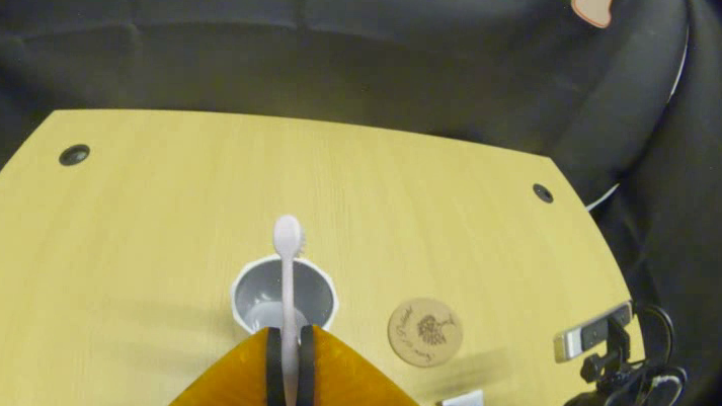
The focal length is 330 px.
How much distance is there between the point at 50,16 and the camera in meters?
0.318

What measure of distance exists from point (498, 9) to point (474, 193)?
16.29 inches

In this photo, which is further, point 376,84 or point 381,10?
point 376,84

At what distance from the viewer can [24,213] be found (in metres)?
0.285

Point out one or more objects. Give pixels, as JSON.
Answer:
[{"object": "cup", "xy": [283, 300]}]

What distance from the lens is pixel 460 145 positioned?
72.1 cm

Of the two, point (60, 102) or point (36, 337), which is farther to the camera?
point (60, 102)

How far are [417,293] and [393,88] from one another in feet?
1.421

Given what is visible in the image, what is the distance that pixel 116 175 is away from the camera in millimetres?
396

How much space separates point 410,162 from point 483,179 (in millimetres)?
165

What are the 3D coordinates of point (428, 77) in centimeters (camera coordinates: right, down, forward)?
(14.7, -27.6, 59.4)

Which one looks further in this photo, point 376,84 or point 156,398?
point 376,84

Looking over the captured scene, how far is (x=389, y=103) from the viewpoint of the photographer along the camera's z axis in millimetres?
630

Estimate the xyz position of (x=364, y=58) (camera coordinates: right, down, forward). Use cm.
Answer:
(1.9, -30.3, 55.2)

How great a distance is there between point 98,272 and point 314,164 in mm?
381

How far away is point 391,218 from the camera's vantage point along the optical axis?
49.0cm

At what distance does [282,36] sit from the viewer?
0.500 m

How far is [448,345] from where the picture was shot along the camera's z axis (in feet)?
1.155
